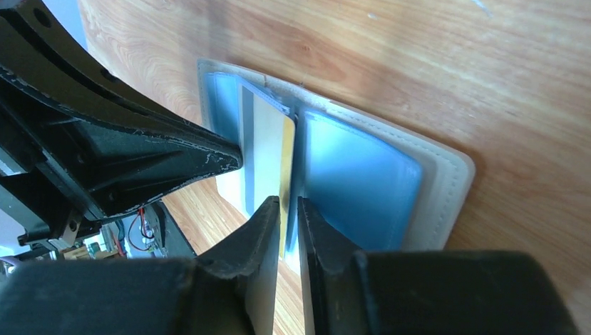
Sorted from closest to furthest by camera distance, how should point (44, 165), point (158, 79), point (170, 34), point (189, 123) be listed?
point (44, 165) < point (189, 123) < point (170, 34) < point (158, 79)

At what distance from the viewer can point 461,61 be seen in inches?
3.37

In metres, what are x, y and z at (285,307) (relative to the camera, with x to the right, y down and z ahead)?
(-0.007, 0.097, 0.212)

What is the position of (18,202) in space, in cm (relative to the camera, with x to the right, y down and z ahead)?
(-12.1, 1.5, 13.0)

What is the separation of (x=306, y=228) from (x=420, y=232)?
40mm

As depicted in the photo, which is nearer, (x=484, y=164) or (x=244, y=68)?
(x=484, y=164)

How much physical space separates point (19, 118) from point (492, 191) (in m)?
0.17

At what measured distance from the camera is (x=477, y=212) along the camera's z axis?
94mm

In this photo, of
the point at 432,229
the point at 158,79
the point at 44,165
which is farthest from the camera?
the point at 158,79

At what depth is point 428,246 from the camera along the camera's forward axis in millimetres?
106

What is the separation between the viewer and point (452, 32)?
0.279ft

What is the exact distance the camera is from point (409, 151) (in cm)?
10.1

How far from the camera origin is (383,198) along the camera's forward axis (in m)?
0.11

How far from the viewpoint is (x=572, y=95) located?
0.07 m

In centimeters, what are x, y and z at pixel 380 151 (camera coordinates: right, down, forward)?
(3.0, -0.5, 10.7)

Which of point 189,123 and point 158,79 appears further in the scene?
point 158,79

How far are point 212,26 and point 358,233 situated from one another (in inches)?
5.83

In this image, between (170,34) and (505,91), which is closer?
(505,91)

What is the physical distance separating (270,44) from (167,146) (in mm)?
74

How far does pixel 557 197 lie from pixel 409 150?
0.04m

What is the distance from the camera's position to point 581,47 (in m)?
0.07

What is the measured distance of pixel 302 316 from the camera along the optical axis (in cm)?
19.7

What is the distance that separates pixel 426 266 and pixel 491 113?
0.224 feet
